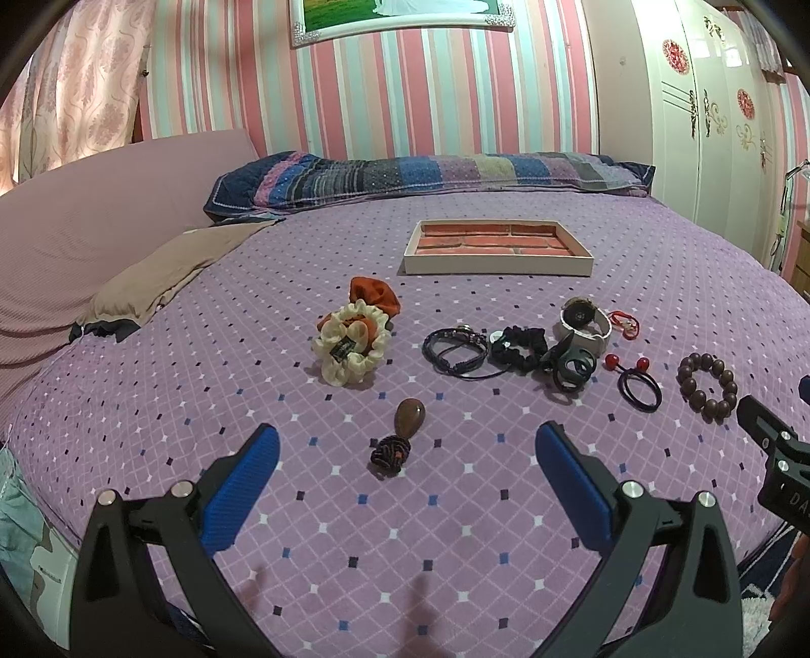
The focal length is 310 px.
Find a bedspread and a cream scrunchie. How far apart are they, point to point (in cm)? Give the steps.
Bedspread: at (454, 556), depth ≈ 17.1 cm
Cream scrunchie: at (350, 371), depth ≈ 30.6 cm
Difference across the image ≈ 14.5 cm
Depth difference = 30.6 − 17.1 = 13.5 cm
Straight-line distance = √(difference across the image² + depth difference²) = √(14.5² + 13.5²) = 19.8 cm
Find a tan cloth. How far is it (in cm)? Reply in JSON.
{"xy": [147, 284], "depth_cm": 61.6}
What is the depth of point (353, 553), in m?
0.177
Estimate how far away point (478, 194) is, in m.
1.139
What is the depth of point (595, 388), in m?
0.265
